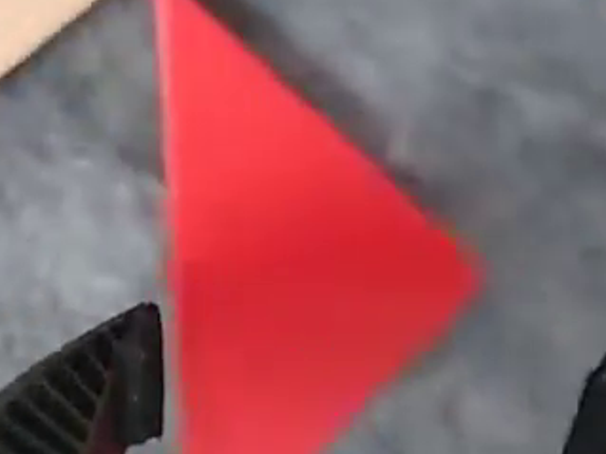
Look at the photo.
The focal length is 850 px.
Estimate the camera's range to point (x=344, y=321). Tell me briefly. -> 13.9 centimeters or so.
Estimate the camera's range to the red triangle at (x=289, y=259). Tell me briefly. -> 13.3 centimeters or so.
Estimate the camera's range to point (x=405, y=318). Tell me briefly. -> 14.1 centimeters or so.
